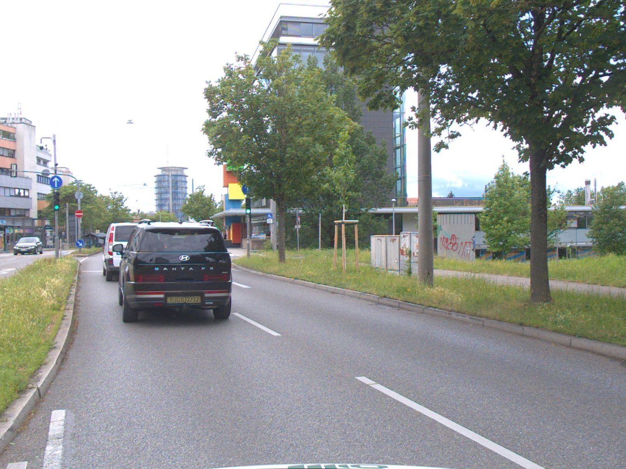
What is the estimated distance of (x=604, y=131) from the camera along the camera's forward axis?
1129 cm

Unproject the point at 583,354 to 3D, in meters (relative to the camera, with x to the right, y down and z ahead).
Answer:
(3.43, 1.45, 8.04)

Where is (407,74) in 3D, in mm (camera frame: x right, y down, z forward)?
(1792, -2886, 11961)

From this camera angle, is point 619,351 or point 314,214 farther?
point 314,214

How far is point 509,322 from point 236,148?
1980cm

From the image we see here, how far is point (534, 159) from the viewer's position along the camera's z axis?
1176 cm

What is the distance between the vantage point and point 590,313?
9.55 meters

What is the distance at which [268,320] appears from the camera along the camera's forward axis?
11.3 meters

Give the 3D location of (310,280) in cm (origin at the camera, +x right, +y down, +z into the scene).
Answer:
(-7, 132, 1919)

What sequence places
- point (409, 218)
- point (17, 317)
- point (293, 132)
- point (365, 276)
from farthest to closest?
point (409, 218)
point (293, 132)
point (365, 276)
point (17, 317)

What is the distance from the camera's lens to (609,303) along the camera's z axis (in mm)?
11057

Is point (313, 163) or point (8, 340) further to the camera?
point (313, 163)

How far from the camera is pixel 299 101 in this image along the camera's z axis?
88.2ft

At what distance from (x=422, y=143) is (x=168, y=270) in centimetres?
828

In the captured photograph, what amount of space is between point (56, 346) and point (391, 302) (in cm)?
782

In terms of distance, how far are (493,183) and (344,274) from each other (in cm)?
3416

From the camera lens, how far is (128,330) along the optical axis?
397 inches

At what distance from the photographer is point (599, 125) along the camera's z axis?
443 inches

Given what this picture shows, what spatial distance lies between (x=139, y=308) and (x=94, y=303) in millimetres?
4538

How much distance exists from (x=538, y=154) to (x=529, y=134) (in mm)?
1013

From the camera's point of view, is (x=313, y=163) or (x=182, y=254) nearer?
(x=182, y=254)

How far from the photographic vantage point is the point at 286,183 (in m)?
26.7

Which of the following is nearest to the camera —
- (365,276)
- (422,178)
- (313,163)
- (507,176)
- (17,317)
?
(17,317)
